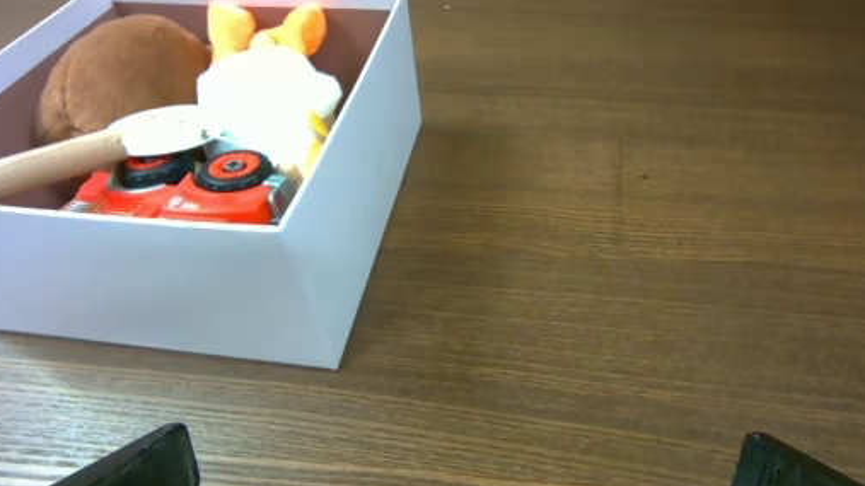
**What's the planar correction from the current tool axis to the pale stick at pixel (53,162)?**
left by 192mm, up by 4mm

**In gripper-forward terms, how far away is the pale stick at pixel (53,162) from the tips?**
169mm

